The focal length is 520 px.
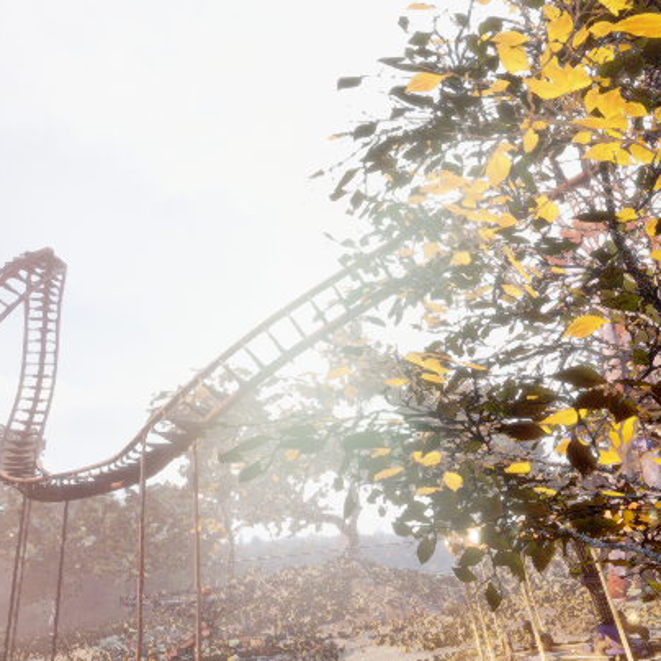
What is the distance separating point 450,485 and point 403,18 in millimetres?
3228

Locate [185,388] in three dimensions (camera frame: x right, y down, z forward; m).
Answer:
(-5.13, 1.95, 18.02)

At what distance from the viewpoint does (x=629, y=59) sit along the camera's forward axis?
342 centimetres

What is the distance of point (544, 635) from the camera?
18.7 meters

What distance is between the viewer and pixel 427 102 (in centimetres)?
386

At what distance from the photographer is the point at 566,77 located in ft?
10.6

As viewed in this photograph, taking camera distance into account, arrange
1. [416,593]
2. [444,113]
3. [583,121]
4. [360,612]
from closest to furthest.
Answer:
[583,121], [444,113], [360,612], [416,593]

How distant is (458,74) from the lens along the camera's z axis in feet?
11.3

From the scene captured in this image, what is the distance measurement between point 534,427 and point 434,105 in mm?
2534

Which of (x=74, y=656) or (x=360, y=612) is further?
(x=360, y=612)

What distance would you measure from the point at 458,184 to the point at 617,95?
1073 mm

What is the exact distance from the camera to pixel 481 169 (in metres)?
3.90

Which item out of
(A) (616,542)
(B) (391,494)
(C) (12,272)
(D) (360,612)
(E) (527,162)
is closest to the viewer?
(E) (527,162)

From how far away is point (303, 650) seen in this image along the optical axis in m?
31.8

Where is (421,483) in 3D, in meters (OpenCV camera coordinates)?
(0.69, 1.18, 4.33)

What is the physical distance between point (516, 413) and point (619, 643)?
17305mm

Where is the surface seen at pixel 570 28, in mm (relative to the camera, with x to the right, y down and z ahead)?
(1322, -1701, 2952)

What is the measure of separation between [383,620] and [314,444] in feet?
172

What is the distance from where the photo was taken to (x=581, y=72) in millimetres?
3173

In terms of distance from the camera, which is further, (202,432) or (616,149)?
(202,432)

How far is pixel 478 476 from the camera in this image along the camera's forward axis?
3579 millimetres

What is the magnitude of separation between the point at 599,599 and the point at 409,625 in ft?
99.5
